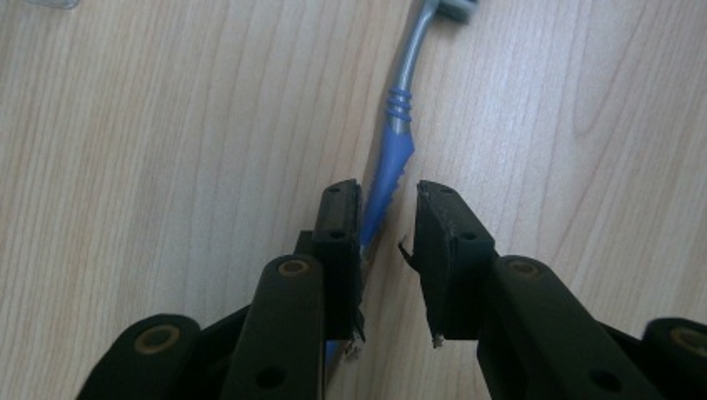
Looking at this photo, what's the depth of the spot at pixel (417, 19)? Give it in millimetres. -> I'd say 115 millimetres.
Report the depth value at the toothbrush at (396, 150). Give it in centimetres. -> Somewhere near 11.3 centimetres.
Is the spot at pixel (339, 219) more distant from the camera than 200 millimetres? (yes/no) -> no
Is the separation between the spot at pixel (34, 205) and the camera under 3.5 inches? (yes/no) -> no
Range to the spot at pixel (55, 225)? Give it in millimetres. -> 132 millimetres, roughly.
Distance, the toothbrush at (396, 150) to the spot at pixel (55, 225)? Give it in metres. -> I get 0.126 metres.
